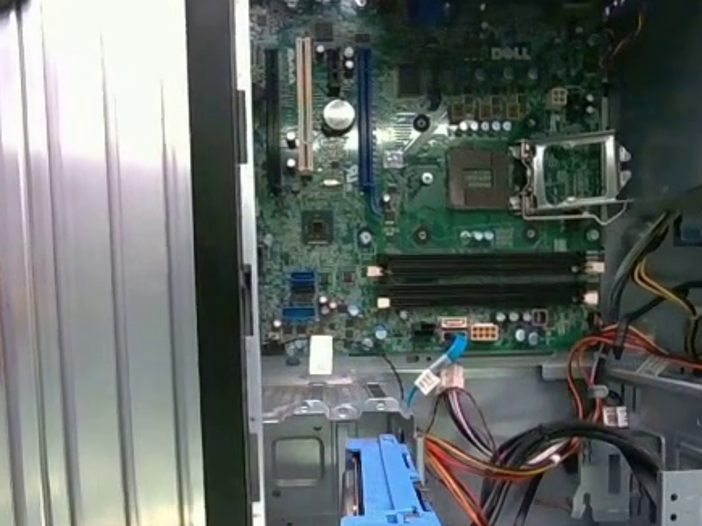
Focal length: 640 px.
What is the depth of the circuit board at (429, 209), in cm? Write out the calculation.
Real size ≈ 21.9 cm
Edges: (429, 25), (429, 350)
Size in pixels = 350 − 25 = 325 px
Distance = focal length × real size / size in pixels = 640 × 21.9 / 325 = 43.1 cm
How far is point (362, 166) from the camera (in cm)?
42.5
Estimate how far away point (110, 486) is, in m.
0.46
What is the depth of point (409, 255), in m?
0.43
